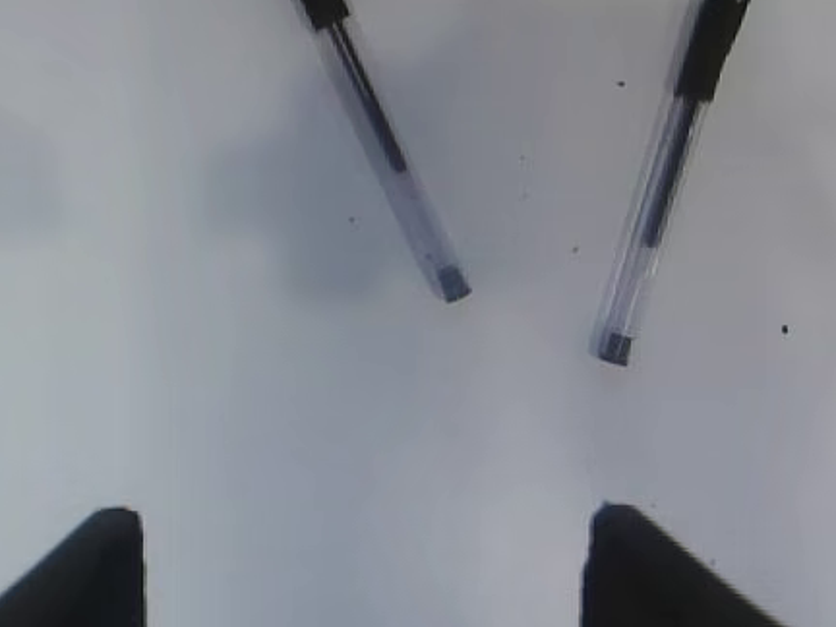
Query: Is the pen @ (711, 60) located at the right of the gripper, in this picture? (yes/no)
Result: Yes
Query: Would moving the gripper 4 inches in its pointing direction leave it still before the pen @ (711, 60)? (yes/no)
Result: Yes
